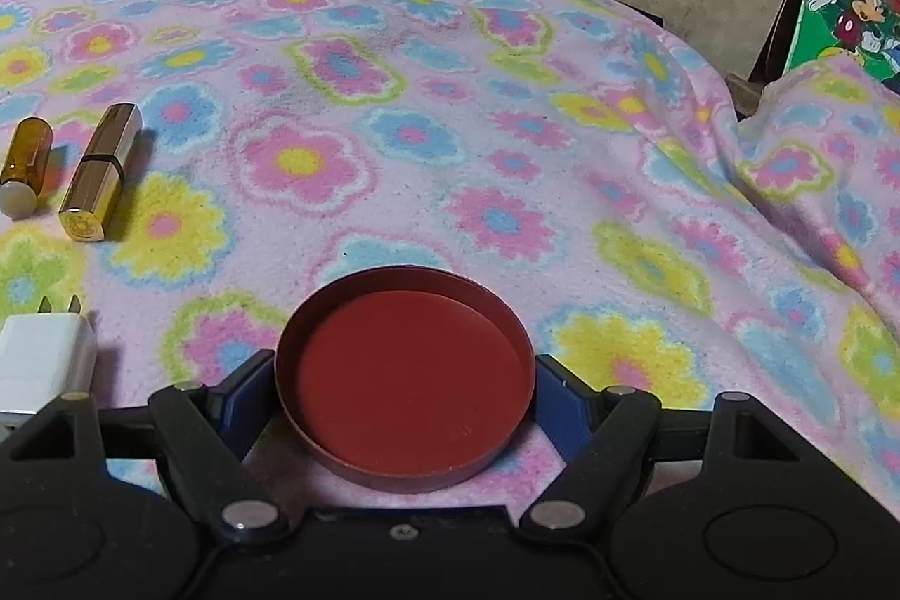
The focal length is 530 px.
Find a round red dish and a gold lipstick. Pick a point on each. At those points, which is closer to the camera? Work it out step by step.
Round red dish: at (405, 391), depth ≈ 13.2 cm
Gold lipstick: at (102, 173), depth ≈ 18.9 cm
Compare the depths: 13.2 < 18.9
Closer to the camera: round red dish
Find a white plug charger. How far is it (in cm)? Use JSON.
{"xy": [36, 376], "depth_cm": 11.8}
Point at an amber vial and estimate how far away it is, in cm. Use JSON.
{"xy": [24, 165], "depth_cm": 18.5}
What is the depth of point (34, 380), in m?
0.117
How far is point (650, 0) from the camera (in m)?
0.617
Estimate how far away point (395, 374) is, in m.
0.136
